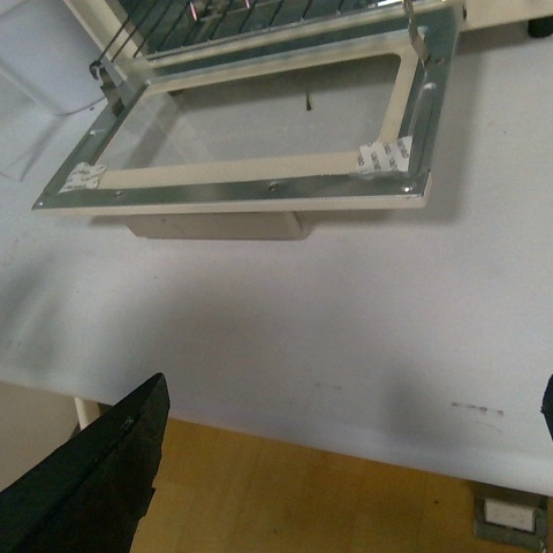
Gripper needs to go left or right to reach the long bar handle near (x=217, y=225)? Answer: Easy: left.
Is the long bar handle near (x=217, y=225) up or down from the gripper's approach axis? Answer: Shift down.
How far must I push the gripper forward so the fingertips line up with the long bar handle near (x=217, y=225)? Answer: 19.3 centimeters more.
